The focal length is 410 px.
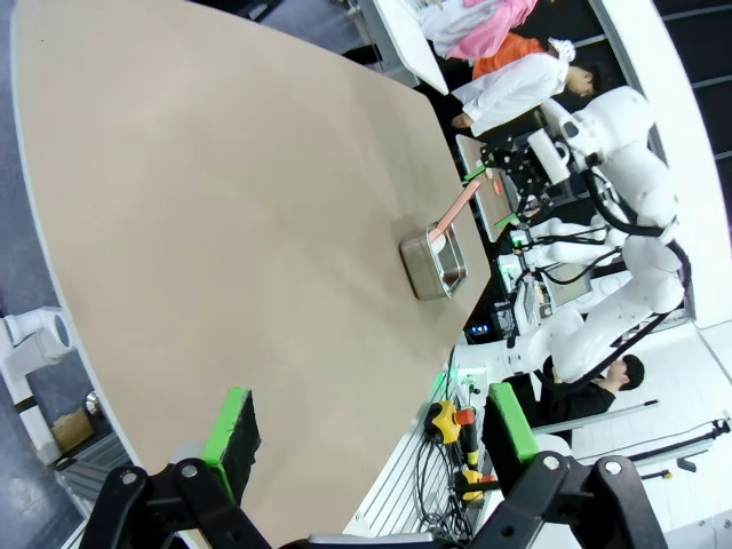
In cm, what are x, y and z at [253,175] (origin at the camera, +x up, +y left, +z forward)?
(10.9, 11.6, 41.0)

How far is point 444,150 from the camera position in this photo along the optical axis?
1178mm

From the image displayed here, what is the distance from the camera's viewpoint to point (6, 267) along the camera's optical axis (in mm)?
794

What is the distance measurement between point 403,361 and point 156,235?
1.310 ft

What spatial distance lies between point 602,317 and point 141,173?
1.04 meters

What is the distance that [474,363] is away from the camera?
1.16 meters

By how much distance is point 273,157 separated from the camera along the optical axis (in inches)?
17.63

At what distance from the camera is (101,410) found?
0.91m

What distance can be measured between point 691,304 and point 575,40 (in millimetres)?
3247

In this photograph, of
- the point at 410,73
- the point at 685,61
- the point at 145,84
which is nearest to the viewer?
the point at 145,84

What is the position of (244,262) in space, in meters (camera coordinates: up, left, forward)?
(0.017, 0.111, 0.370)

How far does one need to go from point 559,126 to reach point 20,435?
1.30 m

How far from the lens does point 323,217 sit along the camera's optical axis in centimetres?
50.5

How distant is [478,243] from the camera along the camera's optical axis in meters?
1.23

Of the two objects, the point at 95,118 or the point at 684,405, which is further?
the point at 684,405

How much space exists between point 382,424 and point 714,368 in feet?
12.66

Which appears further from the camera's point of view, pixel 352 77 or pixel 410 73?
pixel 410 73

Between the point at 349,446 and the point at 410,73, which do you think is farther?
the point at 410,73

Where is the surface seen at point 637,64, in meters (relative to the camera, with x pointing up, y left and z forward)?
(2.337, -2.944, 3.366)

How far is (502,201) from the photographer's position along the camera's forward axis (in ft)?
9.09

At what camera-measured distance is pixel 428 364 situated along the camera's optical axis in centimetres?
66.7

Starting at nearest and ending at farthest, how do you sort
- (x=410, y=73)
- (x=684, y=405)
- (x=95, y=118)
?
(x=95, y=118) < (x=410, y=73) < (x=684, y=405)

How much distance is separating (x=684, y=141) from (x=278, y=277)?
4723 mm
